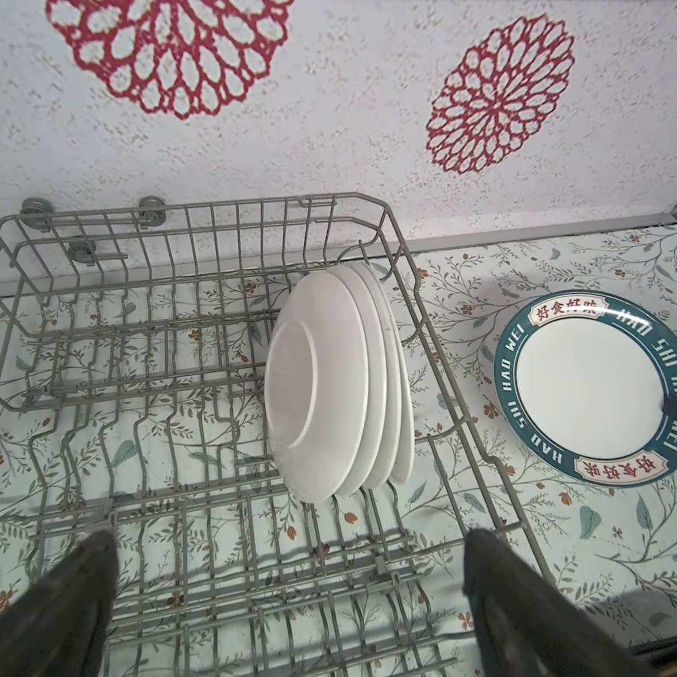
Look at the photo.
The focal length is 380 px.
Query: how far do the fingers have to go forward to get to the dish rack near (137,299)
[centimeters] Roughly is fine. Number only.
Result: 38
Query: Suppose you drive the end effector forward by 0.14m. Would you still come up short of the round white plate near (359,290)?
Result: yes
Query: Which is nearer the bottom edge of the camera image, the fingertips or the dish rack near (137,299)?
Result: the fingertips
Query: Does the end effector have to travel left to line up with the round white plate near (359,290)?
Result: no
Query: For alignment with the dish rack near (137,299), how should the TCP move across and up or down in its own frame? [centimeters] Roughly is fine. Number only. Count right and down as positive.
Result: -19, 9
